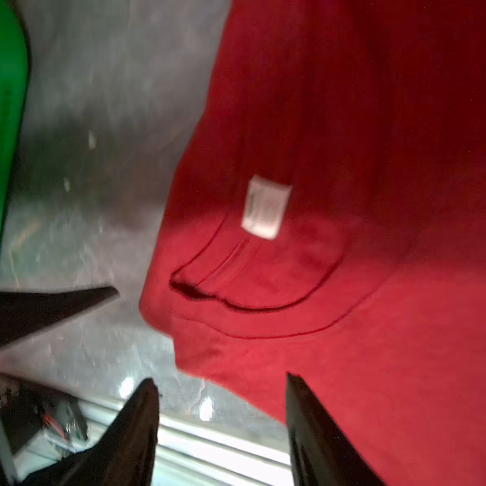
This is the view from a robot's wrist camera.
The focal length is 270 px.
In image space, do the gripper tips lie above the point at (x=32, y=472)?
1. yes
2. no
1

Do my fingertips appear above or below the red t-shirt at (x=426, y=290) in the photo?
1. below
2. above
1

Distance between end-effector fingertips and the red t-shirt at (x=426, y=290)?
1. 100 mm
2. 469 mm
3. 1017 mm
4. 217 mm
1

